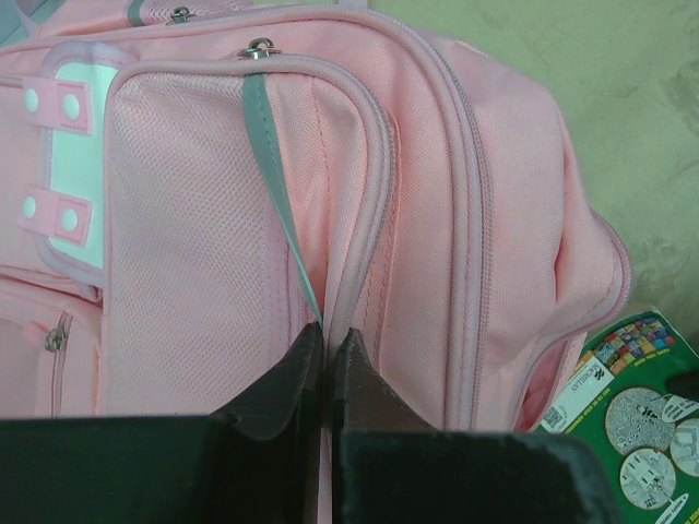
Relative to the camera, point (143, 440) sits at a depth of 32 mm.
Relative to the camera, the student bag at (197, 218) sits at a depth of 143 mm.
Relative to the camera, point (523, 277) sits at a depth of 145 mm.
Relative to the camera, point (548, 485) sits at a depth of 30 mm.
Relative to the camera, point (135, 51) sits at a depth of 168 mm.
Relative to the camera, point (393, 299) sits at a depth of 144 mm.
